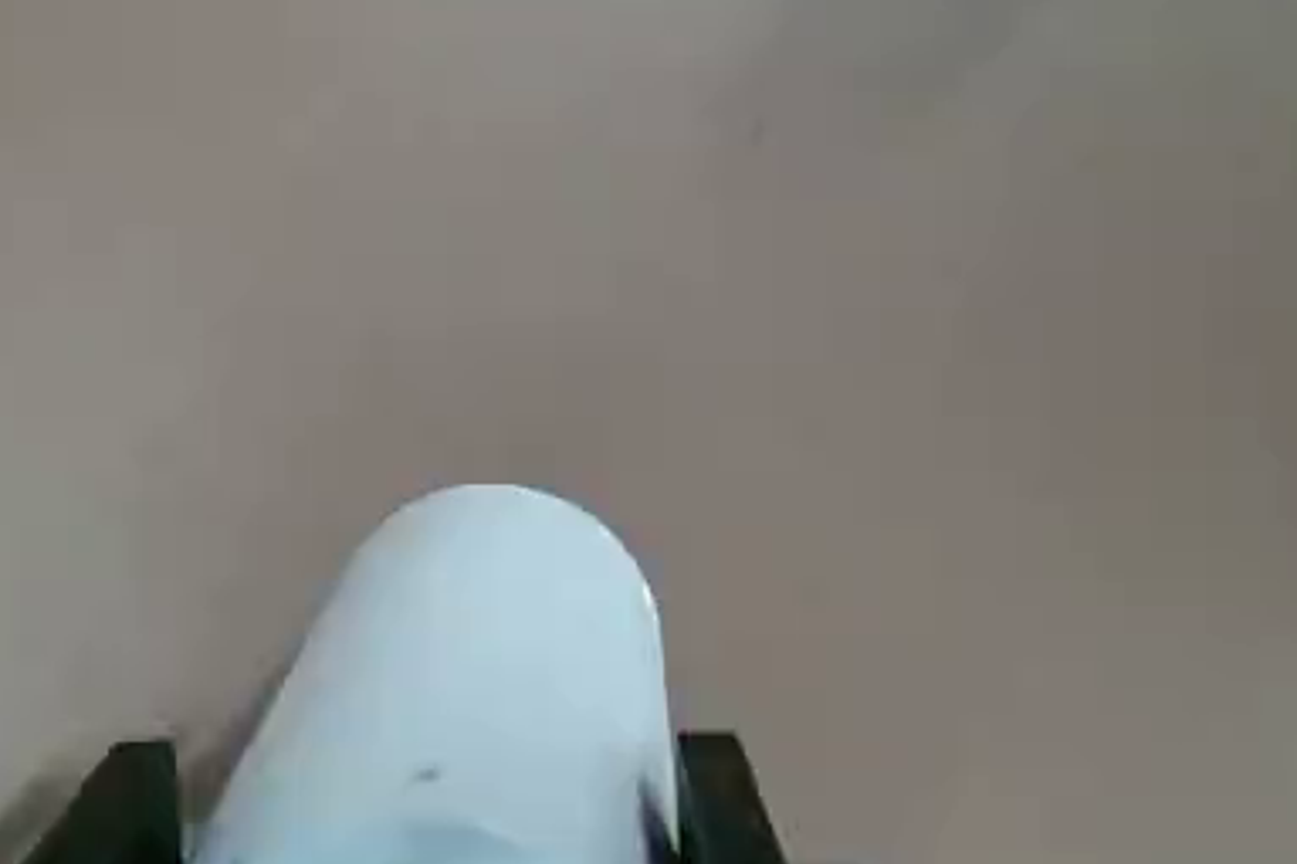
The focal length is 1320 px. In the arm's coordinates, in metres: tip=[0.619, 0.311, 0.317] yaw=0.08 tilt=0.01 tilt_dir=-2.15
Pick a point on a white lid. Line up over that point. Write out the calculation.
White lid: at (452, 784)
Going straight down, the gripper lands at: (434, 773)
Offset right in the picture: about 0.003 m
Offset up in the picture: about 0.016 m
Picture right, in the arm's axes = (cos(yaw), sin(yaw)) = (cos(0.08), sin(0.08)) = (0.997, 0.080)
Picture up, in the arm's axes = (-sin(yaw), cos(yaw)) = (-0.080, 0.997)
Move = offset right * picture right + offset up * picture up = 0.003 * (0.997, 0.080) + 0.016 * (-0.080, 0.997) = (0.002, 0.016) m
Target = tip + move = (0.619, 0.311) + (0.002, 0.016) = (0.621, 0.327) m
Distance to move = sqrt(0.002^2 + 0.016^2) = 0.016 m
Lined up before moving (within 0.02 m)? 0.016 < 0.02, so yes
